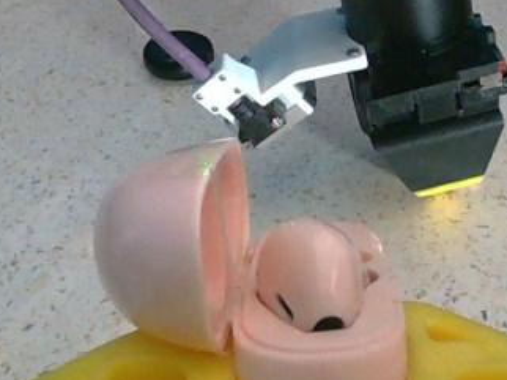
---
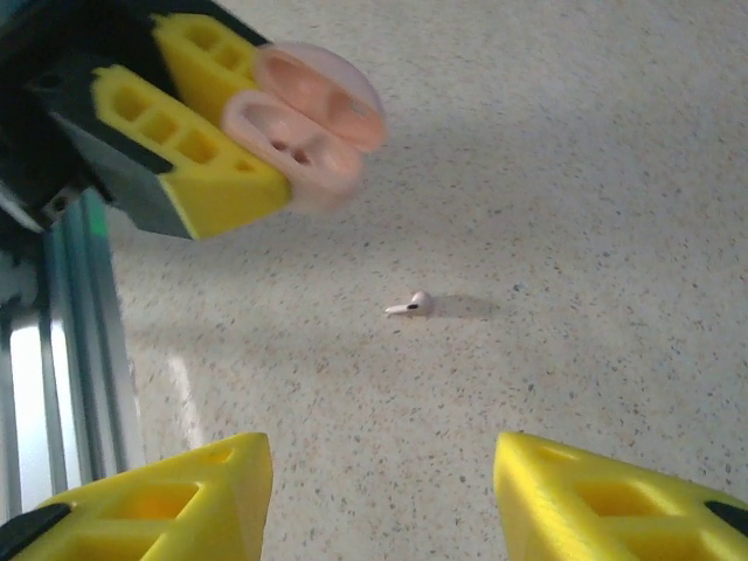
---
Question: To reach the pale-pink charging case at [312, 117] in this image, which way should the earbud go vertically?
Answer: up

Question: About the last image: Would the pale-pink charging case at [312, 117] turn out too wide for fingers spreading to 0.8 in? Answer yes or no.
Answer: Yes

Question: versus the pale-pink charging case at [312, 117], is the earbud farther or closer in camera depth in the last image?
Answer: farther

